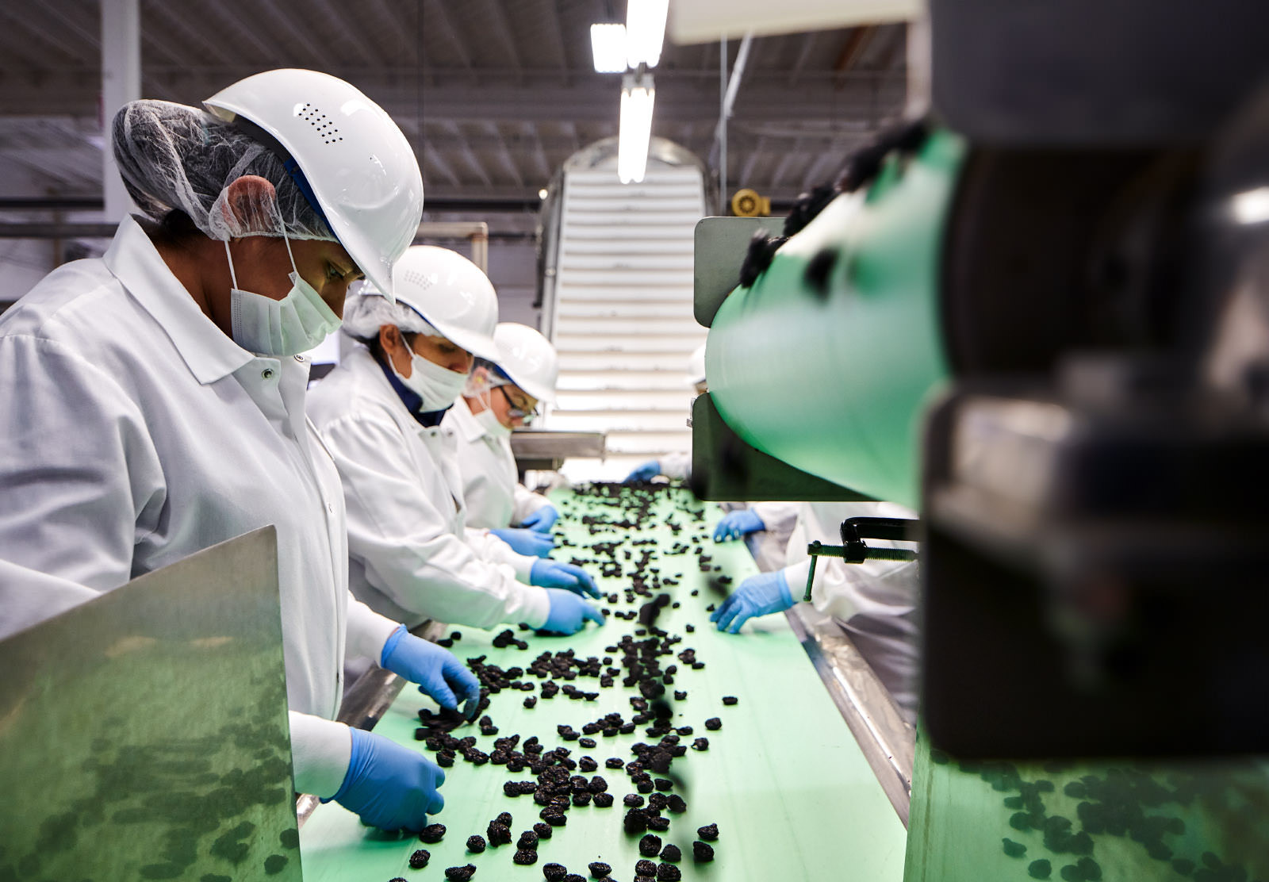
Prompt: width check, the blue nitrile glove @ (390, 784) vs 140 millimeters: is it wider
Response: No.

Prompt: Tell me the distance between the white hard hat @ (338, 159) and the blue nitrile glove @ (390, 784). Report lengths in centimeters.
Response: About 76.6 centimeters.

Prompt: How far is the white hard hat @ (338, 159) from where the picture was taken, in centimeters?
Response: Somewhere near 114.5 centimeters.

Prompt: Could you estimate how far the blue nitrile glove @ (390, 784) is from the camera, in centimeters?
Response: Its depth is about 105.7 centimeters.

